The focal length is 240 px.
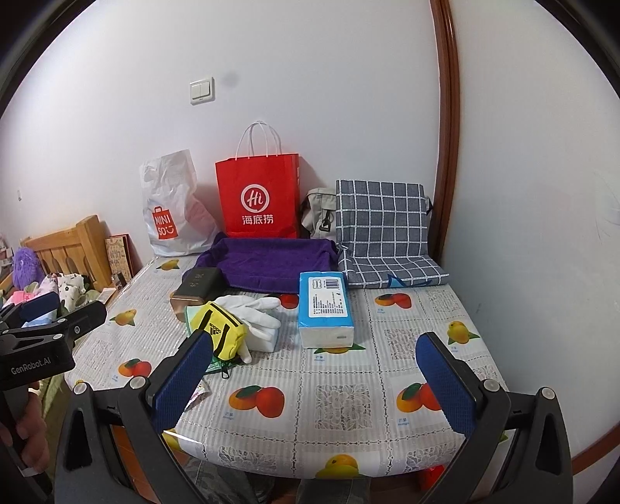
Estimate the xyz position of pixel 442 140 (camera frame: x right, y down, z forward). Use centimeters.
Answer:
(42.3, -40.5, 63.5)

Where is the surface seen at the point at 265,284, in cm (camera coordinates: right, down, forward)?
(-10.8, 4.7, 51.9)

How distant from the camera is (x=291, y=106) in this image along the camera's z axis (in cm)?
62.1

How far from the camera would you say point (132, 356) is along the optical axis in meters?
0.342

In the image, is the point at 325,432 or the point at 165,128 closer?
the point at 325,432

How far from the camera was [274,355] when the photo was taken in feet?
1.242

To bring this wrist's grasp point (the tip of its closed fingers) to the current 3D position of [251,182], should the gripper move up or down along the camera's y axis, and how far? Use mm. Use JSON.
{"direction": "up", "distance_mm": 266}

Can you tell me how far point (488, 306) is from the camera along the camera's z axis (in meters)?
0.522

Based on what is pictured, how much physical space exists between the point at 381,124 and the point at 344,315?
23.85 inches

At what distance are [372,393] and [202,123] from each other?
866mm

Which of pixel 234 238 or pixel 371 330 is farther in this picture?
pixel 234 238

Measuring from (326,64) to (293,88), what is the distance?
5.18 inches

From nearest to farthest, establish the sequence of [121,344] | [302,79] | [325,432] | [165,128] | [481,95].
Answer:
1. [325,432]
2. [121,344]
3. [481,95]
4. [302,79]
5. [165,128]

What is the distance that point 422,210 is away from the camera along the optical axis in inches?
24.77

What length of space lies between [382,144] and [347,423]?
74.3 centimetres

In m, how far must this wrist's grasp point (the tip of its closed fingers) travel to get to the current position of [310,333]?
0.257

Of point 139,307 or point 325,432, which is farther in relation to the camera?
point 139,307

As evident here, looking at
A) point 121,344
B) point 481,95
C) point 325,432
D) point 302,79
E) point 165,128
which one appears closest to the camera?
point 325,432

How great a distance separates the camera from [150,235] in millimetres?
646

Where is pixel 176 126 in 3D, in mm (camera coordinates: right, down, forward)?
(-482, -478, 630)

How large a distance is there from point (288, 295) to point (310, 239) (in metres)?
0.220

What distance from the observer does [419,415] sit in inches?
10.62

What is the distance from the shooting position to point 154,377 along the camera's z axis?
0.064 meters

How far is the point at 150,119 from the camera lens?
23.86 inches

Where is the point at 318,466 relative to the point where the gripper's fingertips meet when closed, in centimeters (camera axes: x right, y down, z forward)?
(0.4, 21.8, 9.0)

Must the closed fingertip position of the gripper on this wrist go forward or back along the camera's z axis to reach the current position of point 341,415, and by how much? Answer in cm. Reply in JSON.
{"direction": "forward", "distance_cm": 15.4}

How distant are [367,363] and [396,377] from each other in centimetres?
5.5
